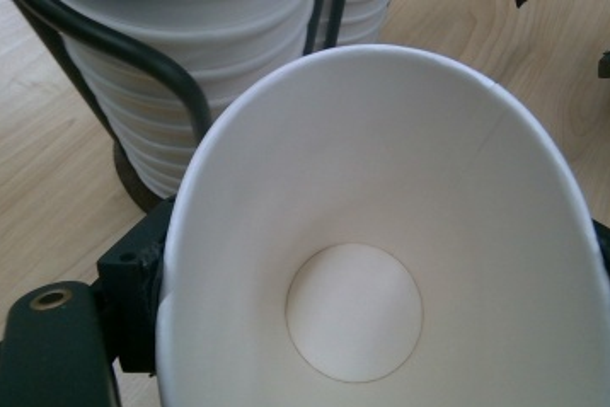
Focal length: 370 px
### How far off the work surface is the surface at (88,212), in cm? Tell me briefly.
Relative to the work surface, the height of the surface at (88,212) is 0.0 centimeters.

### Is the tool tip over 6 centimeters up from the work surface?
yes

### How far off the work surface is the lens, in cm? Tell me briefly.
The lens's height over the work surface is 19.8 centimeters.

